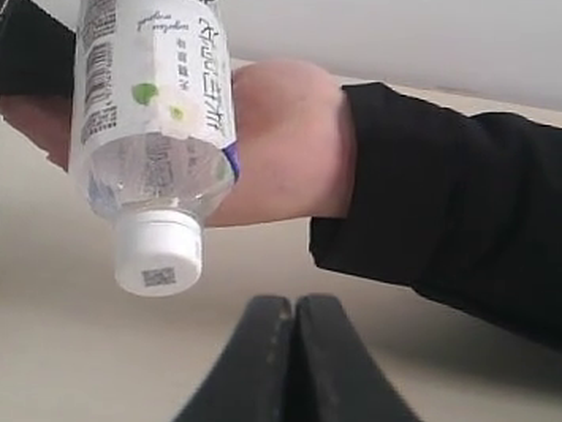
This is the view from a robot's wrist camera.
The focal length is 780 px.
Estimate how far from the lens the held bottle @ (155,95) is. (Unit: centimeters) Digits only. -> 25.4
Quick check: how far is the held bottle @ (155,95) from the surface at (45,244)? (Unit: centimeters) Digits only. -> 20.3
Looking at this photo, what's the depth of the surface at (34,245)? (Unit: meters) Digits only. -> 0.427
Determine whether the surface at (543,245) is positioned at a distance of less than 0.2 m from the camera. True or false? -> false
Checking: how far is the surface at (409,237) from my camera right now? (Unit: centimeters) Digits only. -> 32.3
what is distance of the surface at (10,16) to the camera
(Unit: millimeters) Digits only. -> 305
